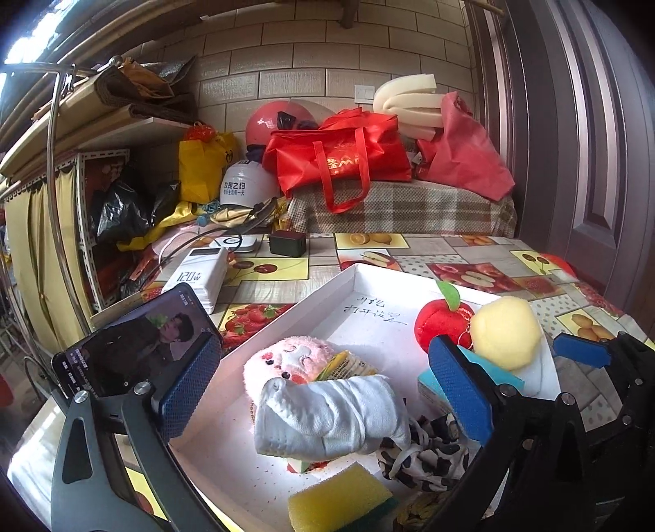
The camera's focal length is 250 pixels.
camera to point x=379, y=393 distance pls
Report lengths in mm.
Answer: Point x=379, y=393 sits about 102 mm away.
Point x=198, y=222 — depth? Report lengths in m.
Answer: It's roughly 0.682 m from the lens.
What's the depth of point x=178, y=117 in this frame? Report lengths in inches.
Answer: I'd say 25.4 in.
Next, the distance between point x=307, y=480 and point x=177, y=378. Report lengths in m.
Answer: Approximately 0.110 m.
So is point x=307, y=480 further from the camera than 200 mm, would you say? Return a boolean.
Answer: False
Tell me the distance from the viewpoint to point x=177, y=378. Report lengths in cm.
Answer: 7.0 cm from the camera.
